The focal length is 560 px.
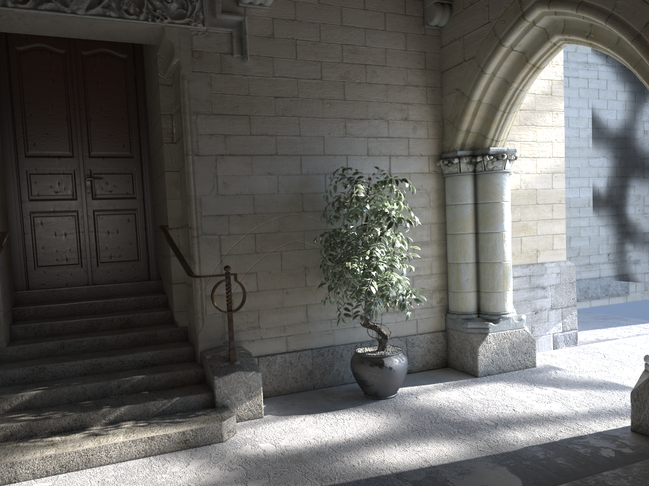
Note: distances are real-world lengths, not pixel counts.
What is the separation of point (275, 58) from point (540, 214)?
2671 mm

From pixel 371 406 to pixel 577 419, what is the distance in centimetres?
124

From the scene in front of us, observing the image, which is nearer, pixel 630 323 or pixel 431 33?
pixel 431 33

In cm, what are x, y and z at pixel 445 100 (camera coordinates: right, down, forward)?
(96, -134, 444)

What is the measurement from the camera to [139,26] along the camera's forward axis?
3600 mm

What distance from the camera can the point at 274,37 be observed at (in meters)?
3.91

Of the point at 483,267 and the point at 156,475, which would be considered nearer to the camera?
the point at 156,475

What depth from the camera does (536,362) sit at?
464 centimetres

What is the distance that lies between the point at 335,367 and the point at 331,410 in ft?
1.88

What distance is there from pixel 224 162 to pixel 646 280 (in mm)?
3834

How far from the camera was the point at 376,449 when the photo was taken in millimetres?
2991

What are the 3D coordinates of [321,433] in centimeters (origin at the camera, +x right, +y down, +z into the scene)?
(-2, 96, 327)

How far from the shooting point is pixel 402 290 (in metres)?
3.70

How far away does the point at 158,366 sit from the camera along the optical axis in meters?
3.80

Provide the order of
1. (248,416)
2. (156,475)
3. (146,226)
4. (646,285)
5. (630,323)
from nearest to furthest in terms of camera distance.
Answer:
1. (156,475)
2. (248,416)
3. (146,226)
4. (630,323)
5. (646,285)

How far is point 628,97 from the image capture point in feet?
16.5

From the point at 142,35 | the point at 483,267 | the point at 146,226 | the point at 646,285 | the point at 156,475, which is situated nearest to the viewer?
the point at 156,475

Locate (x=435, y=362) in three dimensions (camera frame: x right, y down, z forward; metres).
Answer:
(0.90, 0.76, 4.56)

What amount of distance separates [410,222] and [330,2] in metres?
1.76

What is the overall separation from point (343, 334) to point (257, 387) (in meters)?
0.93

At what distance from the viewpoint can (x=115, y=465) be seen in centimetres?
294

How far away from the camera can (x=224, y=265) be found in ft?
12.6

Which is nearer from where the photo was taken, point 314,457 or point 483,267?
point 314,457
